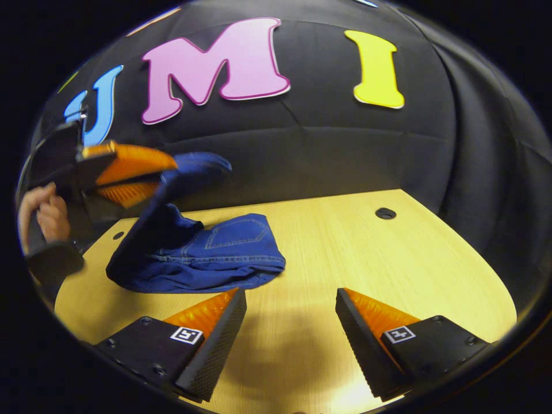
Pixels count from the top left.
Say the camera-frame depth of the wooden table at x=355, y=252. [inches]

11.8 inches.

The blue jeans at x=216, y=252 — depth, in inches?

11.9 inches.

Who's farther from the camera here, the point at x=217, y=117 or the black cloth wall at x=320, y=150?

The black cloth wall at x=320, y=150.

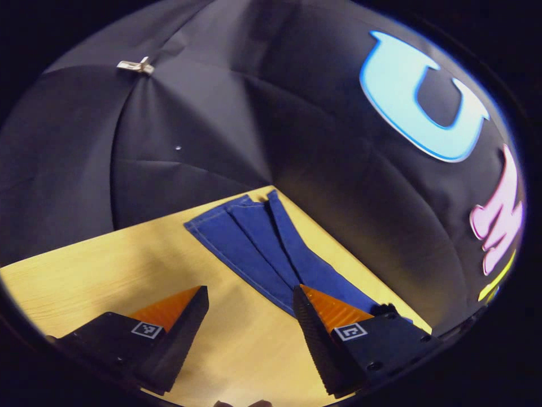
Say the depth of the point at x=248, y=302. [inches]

8.9 inches.

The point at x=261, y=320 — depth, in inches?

8.1 inches.

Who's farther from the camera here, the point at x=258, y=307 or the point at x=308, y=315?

The point at x=258, y=307.

